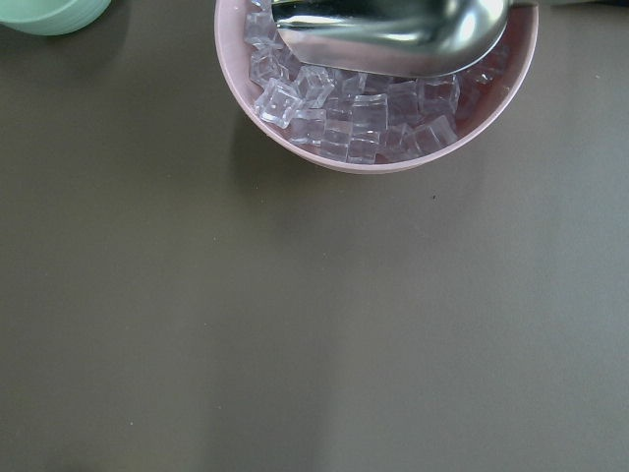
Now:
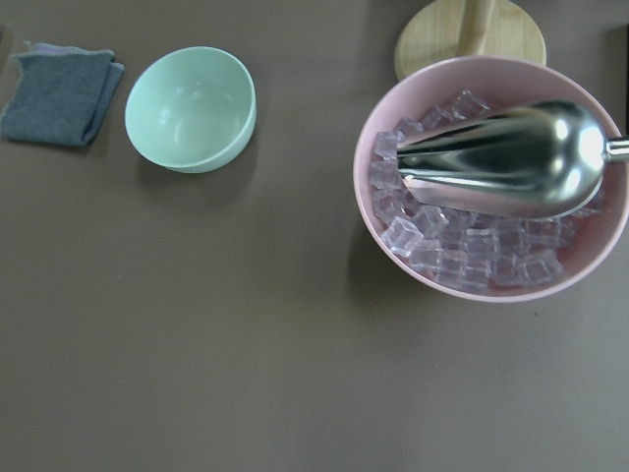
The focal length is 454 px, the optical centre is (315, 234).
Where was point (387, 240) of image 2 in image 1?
[261, 107]
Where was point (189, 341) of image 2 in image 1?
[51, 233]
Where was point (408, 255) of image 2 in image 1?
[286, 125]
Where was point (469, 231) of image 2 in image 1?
[357, 98]
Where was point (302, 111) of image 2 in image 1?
out of view
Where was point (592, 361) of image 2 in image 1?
[487, 246]
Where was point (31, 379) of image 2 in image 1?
out of view
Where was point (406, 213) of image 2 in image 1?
[287, 78]
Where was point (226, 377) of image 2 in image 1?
[94, 271]
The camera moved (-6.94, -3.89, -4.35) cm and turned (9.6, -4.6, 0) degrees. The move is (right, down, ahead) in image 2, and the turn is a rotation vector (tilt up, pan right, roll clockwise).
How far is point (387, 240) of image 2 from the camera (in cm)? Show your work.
Match in image 1: (261, 107)
Lens distortion: small
With the camera's turn undone = (261, 107) rotated by (-9.6, 4.6, 0) degrees = (299, 187)
Shift in x = 299 - 387 = -88 px
Pixels from centre = 299 - 315 = -16 px
Depth = (focal length * move right - pixels from centre * move ahead) / shift = (454 * (-6.94) - (-16) * (-4.35)) / (-88) = (-3150.76 - 69.6) / (-88) = -3220.36 / (-88) = 36.6 cm
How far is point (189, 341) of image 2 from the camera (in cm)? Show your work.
Match in image 1: (51, 233)
Lens distortion: small
With the camera's turn undone = (51, 233) rotated by (-9.6, 4.6, 0) degrees = (95, 308)
Shift in x = 95 - 189 = -94 px
Pixels from centre = 95 - 315 = -220 px
Depth = (focal length * move right - pixels from centre * move ahead) / shift = (454 * (-6.94) - (-220) * (-4.35)) / (-94) = (-3150.76 - 957) / (-94) = -4107.76 / (-94) = 43.7 cm
